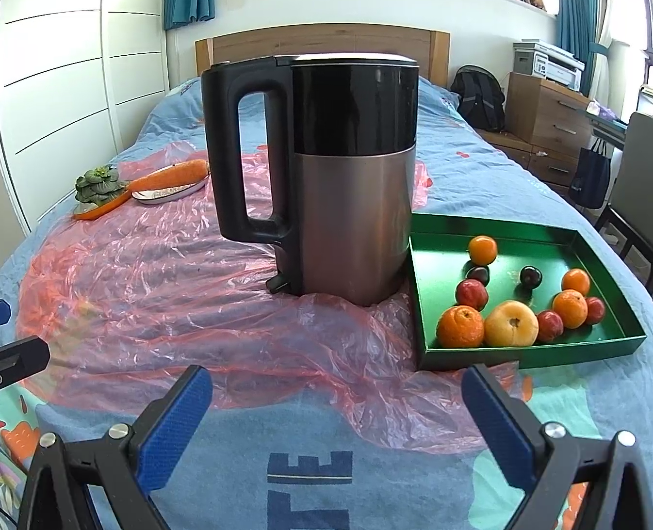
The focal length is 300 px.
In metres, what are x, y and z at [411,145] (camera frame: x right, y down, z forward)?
(0.071, -0.102, 0.230)

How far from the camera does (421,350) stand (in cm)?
22.5

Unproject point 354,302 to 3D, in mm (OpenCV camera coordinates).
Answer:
(28, 38, 299)

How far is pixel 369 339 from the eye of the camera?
0.244 meters

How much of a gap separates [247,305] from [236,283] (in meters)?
0.045

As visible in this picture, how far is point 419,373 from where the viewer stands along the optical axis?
0.730ft

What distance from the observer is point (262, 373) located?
0.751 ft

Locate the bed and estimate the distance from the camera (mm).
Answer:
(307, 488), 159 mm

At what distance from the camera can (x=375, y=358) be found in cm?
23.2

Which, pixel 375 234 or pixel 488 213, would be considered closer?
pixel 375 234

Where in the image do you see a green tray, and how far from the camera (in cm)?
(530, 350), 20.8 cm

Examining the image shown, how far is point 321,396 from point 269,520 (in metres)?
0.105

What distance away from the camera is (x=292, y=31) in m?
1.366

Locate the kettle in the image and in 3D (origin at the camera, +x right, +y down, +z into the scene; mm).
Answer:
[346, 173], at (15, -70, 221)

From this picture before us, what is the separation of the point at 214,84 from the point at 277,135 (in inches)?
2.71

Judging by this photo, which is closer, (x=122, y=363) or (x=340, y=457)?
(x=340, y=457)

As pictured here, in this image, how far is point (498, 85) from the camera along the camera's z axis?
1371mm

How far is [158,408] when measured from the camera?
75mm

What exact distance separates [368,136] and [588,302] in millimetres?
303

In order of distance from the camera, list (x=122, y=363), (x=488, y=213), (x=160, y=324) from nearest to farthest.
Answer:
(x=122, y=363)
(x=160, y=324)
(x=488, y=213)
